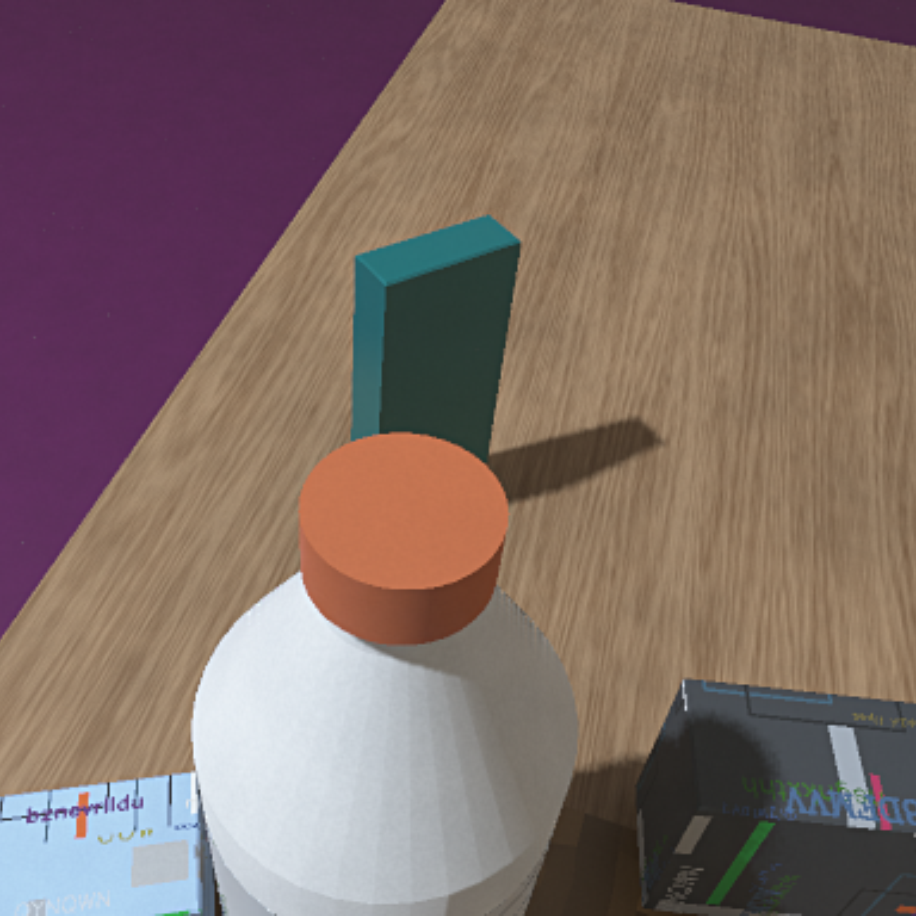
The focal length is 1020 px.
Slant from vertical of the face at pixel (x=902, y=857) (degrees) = 0 deg
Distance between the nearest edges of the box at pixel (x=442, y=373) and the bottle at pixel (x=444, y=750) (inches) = 4.4 in
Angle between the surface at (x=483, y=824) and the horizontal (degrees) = 59 deg
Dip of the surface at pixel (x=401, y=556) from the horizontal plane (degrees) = 0 deg
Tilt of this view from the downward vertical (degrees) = 45 deg
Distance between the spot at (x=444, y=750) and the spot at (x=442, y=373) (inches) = 7.7 in
